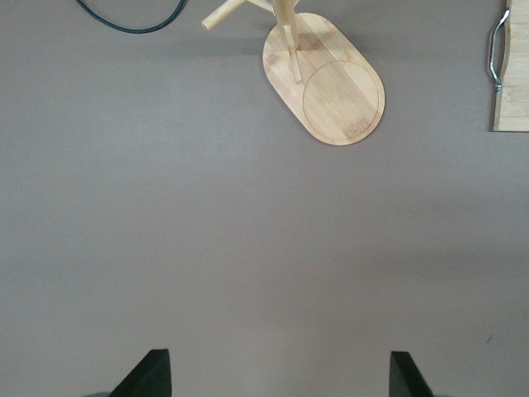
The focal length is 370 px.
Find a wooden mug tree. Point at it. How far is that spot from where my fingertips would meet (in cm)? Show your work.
Where the fingertips would meet: at (279, 373), depth ≈ 16.4 cm
Wooden mug tree: at (320, 75), depth ≈ 58.1 cm
Ahead = object depth - fingertip depth = 58.1 - 16.4 = 41.7 cm
Right of the fingertips ≈ 3.8 cm
Down from the fingertips ≈ -30.6 cm
Straight-line distance = √(ahead² + right² + down²) = √(41.7² + 3.8² + (-30.6)²) = 51.9 cm
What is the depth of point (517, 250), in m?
0.633
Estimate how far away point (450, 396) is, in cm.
68.7
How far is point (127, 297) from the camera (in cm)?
66.8
